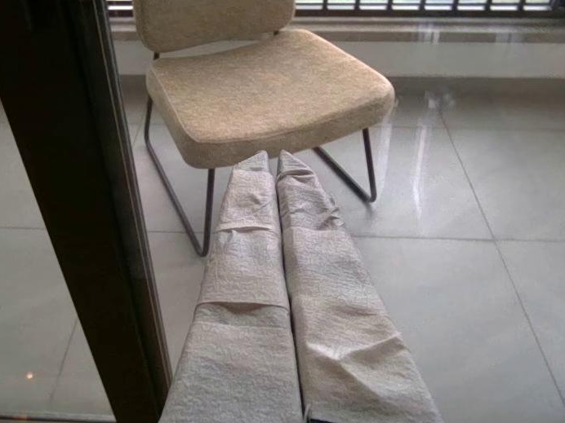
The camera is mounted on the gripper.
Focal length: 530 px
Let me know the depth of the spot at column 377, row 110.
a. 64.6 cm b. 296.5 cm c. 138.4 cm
c
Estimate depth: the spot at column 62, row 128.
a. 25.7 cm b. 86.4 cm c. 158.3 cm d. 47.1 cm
d
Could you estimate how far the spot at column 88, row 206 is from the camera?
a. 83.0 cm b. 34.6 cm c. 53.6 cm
c
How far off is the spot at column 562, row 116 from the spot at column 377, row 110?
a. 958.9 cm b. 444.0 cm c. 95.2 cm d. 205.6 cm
c
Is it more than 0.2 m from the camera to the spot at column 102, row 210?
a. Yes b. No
a
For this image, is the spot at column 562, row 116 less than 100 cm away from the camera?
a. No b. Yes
a
